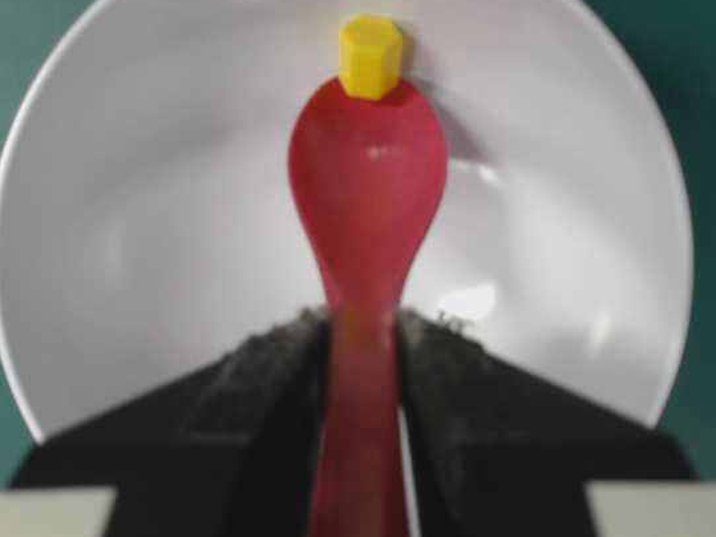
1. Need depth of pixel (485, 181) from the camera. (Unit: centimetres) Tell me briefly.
Its depth is about 23.3 cm.
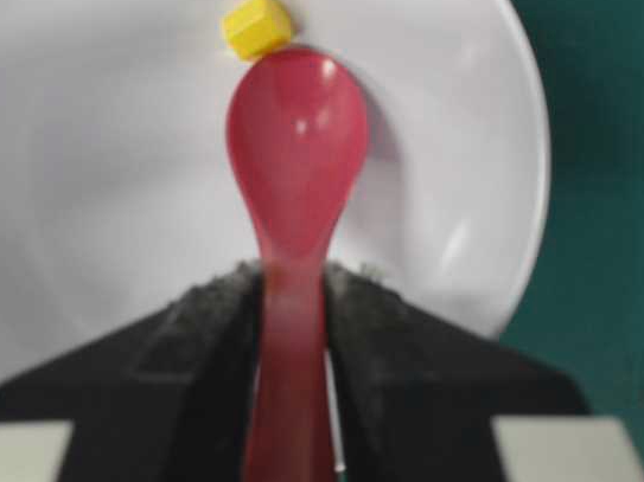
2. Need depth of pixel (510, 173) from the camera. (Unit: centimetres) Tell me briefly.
Its depth is about 18.5 cm.
